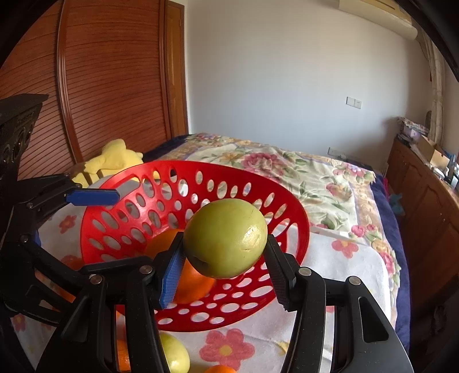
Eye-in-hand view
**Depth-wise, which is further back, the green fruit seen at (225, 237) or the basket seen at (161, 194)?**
The basket is deeper.

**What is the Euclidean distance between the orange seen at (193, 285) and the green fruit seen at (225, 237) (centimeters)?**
approx 8.6 centimeters

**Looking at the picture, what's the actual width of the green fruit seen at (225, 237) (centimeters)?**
About 4.9 centimeters, judging by the image.

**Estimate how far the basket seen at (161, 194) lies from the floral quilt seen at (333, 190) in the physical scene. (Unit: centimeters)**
Best guess: 85.8 centimeters.

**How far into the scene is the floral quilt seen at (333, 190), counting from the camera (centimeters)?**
Somewhere near 80.0 centimeters.

